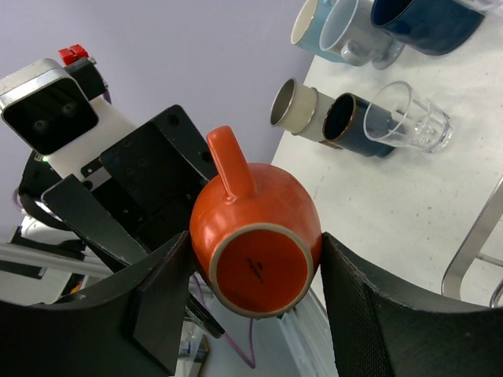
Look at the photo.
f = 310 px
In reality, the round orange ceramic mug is 5.3 cm wide.
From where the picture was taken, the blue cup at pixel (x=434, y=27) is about 31.8 cm away.
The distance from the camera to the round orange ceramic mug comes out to 10.4 cm.
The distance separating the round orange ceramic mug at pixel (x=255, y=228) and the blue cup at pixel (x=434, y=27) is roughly 33.7 cm.
